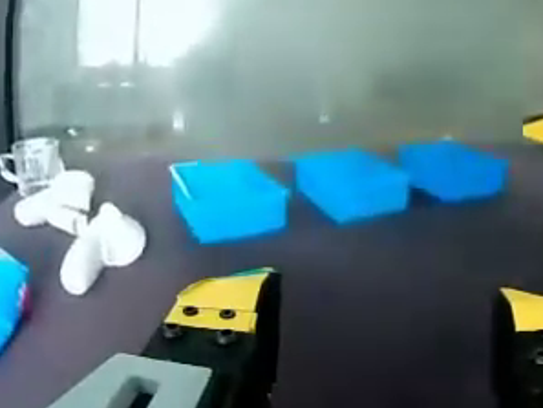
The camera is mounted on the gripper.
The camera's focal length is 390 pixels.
[request] Please compare point (481, 123) and point (269, 63) and say which is nearer to the camera.
[reply] Point (269, 63).
[request] Please compare point (478, 13) and point (487, 247) and say which is nearer to the camera.
[reply] Point (487, 247).
[request] Please compare point (384, 268) and point (388, 72) and say which is nearer to the camera.
[reply] Point (384, 268).
[request] What is the distance between point (481, 123) and point (331, 48), measured point to point?
[reply] 0.474m.
[request] Estimate the true distance between point (269, 63) and point (384, 268).
[reply] 0.516m.
[request] Give me the range from the camera to point (331, 48).
[reply] 0.755m.
[request] Can you measure point (388, 72) to point (478, 13)?
[reply] 0.312m.
